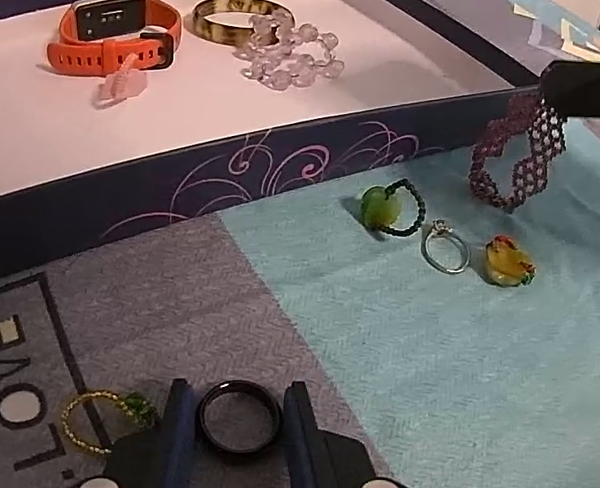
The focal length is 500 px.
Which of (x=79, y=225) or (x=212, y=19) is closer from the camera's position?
(x=79, y=225)

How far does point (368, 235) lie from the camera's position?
180mm

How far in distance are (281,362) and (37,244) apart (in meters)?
0.082

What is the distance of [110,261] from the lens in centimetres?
15.1

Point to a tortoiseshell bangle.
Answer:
(224,20)

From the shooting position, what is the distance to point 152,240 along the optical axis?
0.161 meters

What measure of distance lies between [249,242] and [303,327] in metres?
0.037

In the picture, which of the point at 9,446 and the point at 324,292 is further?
the point at 324,292

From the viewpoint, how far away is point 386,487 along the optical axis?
78 mm

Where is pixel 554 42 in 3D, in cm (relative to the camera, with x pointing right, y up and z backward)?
(23.6, 18.3, -38.9)

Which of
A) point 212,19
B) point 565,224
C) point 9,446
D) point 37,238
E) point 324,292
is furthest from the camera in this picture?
point 212,19

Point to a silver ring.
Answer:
(444, 248)

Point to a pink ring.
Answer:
(120, 85)

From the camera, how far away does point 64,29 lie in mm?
222

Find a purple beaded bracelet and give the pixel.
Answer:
[517, 151]

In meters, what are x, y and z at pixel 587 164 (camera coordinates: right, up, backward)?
(0.166, 0.047, -0.252)

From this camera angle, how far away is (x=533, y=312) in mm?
169

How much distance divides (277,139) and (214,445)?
9.7 centimetres

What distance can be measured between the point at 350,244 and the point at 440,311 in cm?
3.9

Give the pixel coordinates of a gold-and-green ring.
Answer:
[102, 419]

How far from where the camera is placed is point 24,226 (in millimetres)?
130

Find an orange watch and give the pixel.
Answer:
(114, 32)

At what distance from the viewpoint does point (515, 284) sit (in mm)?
175
